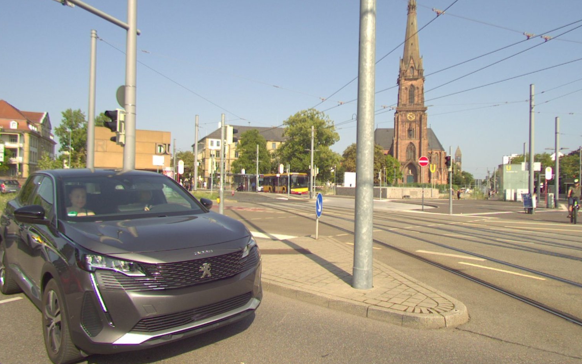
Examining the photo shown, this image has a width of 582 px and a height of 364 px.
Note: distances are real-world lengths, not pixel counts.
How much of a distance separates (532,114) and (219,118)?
67.5 feet

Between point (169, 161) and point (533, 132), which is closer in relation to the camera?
point (533, 132)

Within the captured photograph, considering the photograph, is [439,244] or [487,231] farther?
[487,231]

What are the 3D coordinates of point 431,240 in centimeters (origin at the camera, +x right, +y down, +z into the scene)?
(383, 156, 1055)

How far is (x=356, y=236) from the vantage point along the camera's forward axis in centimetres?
1115

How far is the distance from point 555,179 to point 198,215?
34846 millimetres

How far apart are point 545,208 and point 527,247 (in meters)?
26.3

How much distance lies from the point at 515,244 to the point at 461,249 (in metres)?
1.92

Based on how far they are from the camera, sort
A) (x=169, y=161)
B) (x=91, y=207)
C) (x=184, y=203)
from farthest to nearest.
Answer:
(x=169, y=161)
(x=91, y=207)
(x=184, y=203)

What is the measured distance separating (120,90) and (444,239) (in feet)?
31.4

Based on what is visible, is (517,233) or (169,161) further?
(169,161)

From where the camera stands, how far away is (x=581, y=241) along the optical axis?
10.7 metres

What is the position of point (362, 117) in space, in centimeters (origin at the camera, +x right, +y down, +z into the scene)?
(90, -79, 487)

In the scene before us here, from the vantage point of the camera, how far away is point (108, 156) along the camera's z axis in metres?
47.4

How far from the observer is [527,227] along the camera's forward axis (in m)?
15.1

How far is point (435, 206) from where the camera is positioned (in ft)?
113

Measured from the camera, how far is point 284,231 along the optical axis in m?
12.8

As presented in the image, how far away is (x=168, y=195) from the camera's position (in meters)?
4.95

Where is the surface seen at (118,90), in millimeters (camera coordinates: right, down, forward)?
(-4450, -2299, 10136)

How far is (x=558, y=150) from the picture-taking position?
3104 cm

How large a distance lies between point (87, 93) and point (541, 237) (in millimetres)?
16865

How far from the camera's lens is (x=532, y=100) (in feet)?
76.5

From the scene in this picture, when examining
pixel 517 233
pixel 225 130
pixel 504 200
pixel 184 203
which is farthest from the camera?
pixel 504 200
